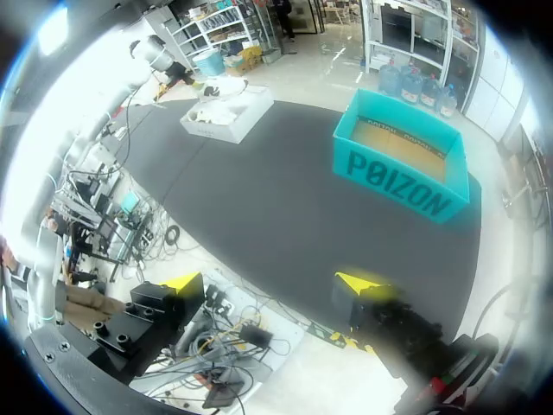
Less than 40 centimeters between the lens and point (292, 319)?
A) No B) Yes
A
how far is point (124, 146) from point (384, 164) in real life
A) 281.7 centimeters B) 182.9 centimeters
B
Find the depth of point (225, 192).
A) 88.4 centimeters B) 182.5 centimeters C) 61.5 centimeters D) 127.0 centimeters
C
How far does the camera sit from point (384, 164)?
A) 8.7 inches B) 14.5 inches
B
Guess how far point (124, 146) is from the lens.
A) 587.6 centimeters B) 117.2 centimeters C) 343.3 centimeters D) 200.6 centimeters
B
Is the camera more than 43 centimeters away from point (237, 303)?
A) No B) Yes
B
